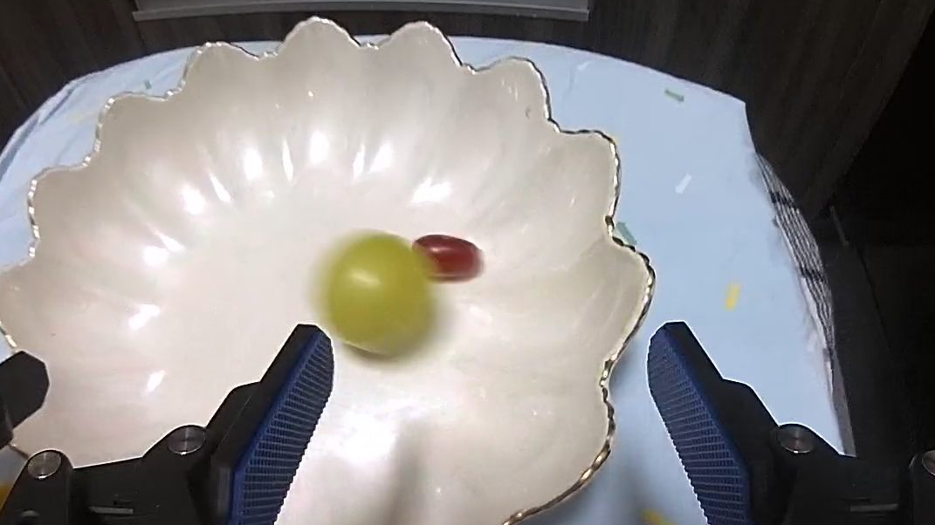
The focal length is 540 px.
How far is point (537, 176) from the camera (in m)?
0.24
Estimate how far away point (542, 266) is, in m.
0.23
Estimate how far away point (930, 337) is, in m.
0.45
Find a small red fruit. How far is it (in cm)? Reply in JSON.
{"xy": [450, 255], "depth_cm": 24.0}
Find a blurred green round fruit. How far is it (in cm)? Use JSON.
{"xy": [380, 291], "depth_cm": 19.7}
